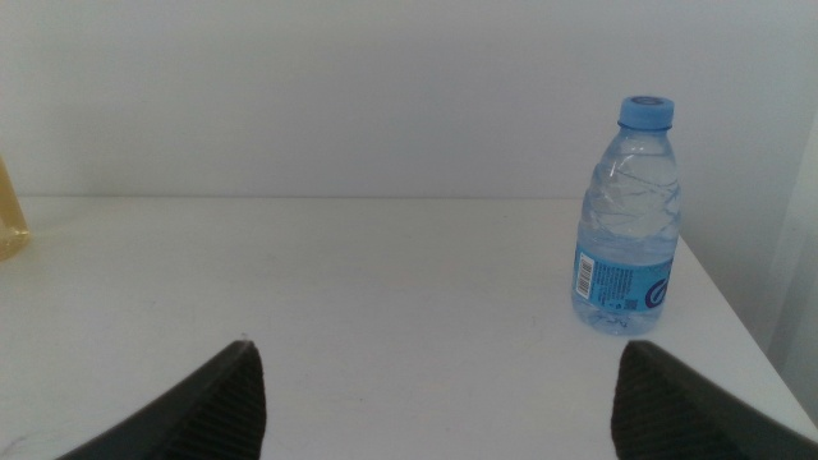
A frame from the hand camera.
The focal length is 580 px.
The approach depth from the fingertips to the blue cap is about 255 millimetres.
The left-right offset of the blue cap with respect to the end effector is 136 millimetres to the right.
